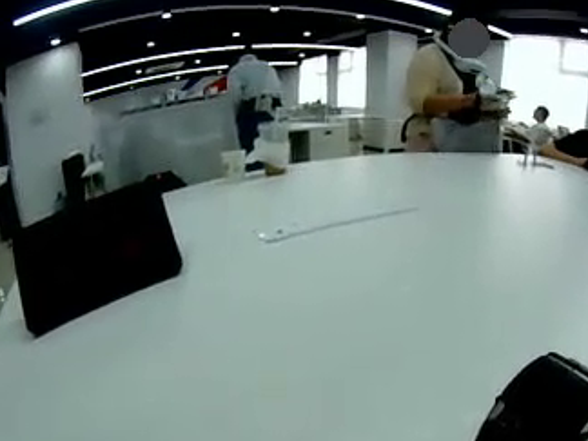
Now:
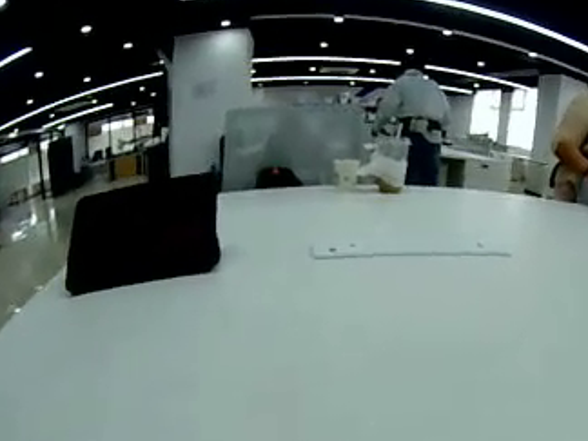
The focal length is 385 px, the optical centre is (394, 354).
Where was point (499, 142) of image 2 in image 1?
[332, 106]
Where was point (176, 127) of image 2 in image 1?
[17, 163]
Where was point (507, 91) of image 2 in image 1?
[333, 55]
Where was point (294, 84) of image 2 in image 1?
[121, 91]
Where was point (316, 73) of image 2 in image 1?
[142, 75]
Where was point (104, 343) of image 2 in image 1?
[125, 364]
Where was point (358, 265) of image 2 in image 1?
[310, 240]
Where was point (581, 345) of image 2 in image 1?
[515, 264]
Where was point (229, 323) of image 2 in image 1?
[245, 309]
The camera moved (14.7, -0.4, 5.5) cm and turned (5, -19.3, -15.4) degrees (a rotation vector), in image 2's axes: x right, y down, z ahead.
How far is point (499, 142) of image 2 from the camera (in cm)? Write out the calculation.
Match in image 1: (332, 106)
Lens distortion: too large to triangulate
Depth by eye ≈ 527.7 cm
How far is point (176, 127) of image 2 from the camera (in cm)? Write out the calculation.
Match in image 1: (17, 163)
Lens distortion: too large to triangulate
Depth by eye ≈ 343.2 cm
